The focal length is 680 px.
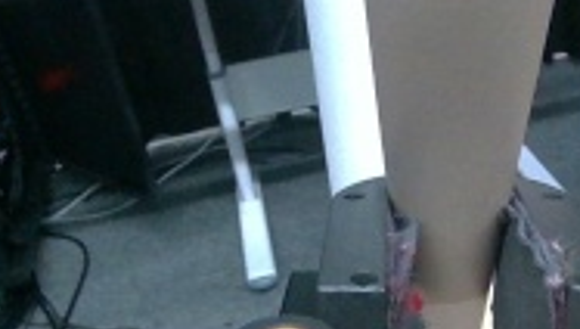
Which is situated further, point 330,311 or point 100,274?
point 100,274

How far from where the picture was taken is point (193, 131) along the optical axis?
6.825ft

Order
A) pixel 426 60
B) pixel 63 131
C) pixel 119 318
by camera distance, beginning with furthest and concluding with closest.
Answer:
pixel 63 131
pixel 119 318
pixel 426 60

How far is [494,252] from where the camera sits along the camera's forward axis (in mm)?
96

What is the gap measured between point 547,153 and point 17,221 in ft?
4.357

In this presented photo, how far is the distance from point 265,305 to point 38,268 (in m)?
0.614

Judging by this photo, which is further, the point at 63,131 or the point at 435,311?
the point at 63,131

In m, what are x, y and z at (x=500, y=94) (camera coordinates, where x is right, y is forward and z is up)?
(0.025, 0.076, 0.008)

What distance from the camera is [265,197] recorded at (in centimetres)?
179.1

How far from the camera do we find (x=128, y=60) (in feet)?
6.452

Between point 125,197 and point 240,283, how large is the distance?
562mm

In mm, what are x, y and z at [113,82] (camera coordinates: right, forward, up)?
(-395, 1628, 184)

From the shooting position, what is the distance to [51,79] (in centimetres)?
178.3

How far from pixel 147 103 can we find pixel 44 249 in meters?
0.511

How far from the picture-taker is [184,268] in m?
1.574

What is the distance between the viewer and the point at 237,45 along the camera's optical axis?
5.437 ft

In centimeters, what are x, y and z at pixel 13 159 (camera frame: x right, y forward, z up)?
(-65.5, 173.3, 0.6)

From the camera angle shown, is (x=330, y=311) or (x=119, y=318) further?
(x=119, y=318)

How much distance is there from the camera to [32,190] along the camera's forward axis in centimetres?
181.3

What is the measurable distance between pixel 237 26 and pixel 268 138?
49.8 centimetres

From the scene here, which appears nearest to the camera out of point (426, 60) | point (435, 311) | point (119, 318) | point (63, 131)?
point (426, 60)

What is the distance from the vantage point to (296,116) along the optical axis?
2141mm

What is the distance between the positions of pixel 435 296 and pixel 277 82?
151.7 cm
